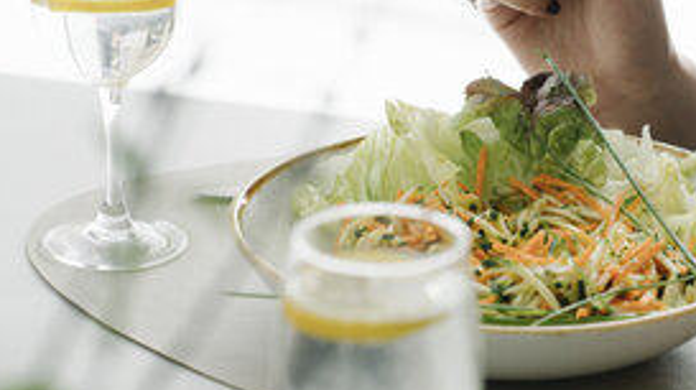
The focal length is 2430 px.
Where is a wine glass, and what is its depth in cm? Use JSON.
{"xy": [105, 24], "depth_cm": 121.7}
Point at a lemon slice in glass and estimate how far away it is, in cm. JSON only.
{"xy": [353, 325], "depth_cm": 82.7}
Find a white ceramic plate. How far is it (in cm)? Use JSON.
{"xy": [523, 342], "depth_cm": 107.4}
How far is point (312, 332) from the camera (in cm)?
83.2
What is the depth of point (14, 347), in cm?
114.8
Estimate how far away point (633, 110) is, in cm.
152.6
